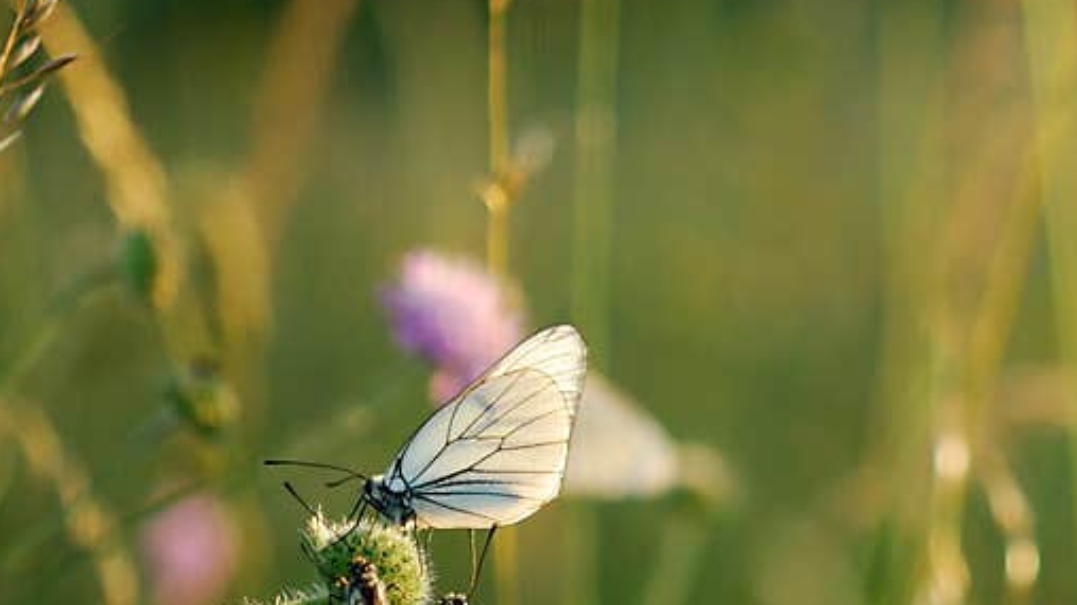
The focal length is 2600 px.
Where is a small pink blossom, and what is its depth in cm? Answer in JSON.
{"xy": [451, 317], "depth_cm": 41.8}
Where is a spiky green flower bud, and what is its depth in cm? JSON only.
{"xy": [383, 557], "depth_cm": 33.2}
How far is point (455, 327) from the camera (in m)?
0.417
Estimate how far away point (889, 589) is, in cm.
48.8
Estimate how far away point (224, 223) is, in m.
0.499
